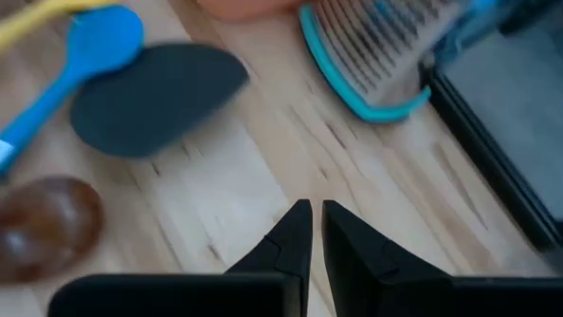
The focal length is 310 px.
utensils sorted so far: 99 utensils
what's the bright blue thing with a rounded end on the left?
looks like a spoon
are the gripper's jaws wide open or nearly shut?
the jaws are nearly shut, with just a thin gap between them.
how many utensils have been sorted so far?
99 utensils
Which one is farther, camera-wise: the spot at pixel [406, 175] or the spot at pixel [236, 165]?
the spot at pixel [406, 175]
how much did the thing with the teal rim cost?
can't tell from the photo
